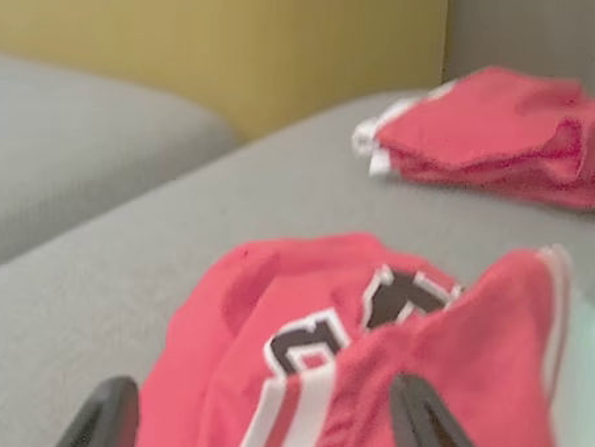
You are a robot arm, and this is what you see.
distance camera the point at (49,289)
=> I'd estimate 340 millimetres.
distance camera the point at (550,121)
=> I'd estimate 374 millimetres.
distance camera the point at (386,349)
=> I'd estimate 128 millimetres.
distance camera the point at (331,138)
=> I'd estimate 524 millimetres.
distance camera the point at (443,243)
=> I'd estimate 351 millimetres.
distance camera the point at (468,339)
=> I'd estimate 134 millimetres.
